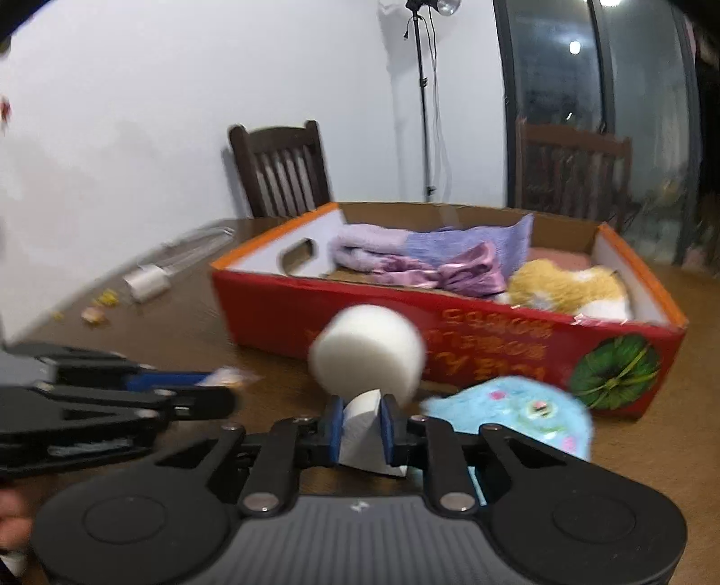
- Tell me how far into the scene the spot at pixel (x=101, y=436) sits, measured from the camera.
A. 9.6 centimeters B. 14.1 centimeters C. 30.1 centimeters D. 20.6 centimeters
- A.
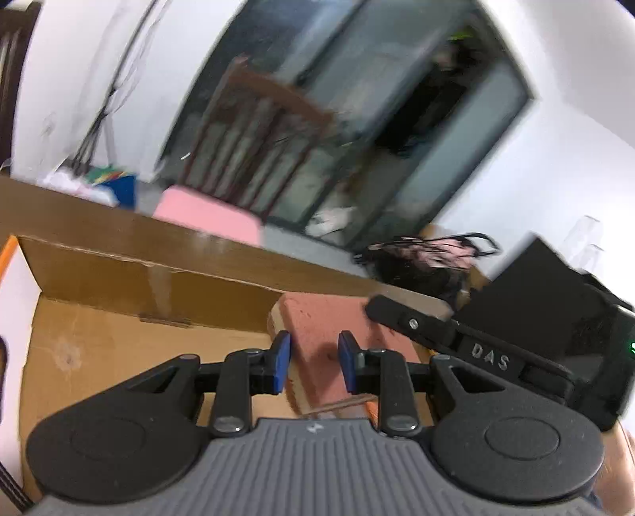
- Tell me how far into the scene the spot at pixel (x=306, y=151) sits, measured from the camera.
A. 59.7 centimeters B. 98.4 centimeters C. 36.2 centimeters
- B.
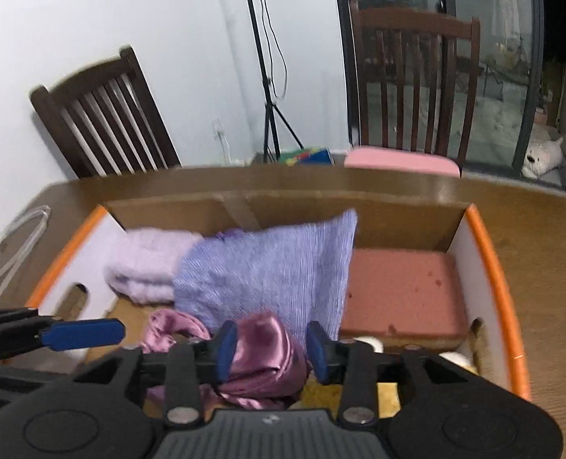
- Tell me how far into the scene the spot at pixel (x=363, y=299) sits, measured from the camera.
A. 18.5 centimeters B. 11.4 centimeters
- A.
